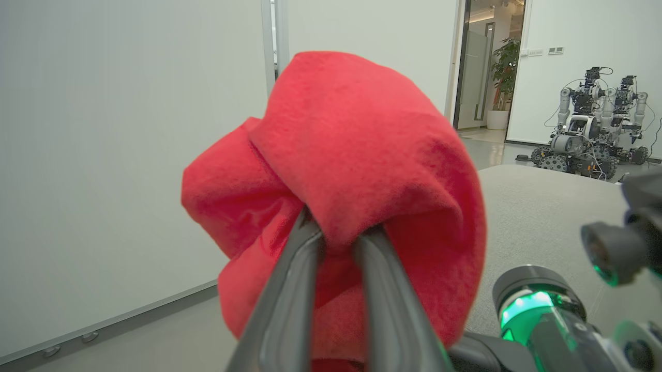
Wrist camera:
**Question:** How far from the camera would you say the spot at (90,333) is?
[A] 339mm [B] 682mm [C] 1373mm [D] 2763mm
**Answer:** B

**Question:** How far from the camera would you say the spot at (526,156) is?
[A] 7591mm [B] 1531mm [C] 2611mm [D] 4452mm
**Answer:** C

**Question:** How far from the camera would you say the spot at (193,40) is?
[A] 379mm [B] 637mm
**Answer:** B

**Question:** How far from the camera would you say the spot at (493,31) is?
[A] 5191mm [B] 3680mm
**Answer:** B

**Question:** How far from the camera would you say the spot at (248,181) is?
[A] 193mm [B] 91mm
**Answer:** B

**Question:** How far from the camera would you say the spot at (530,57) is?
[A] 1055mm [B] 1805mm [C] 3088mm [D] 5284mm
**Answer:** C

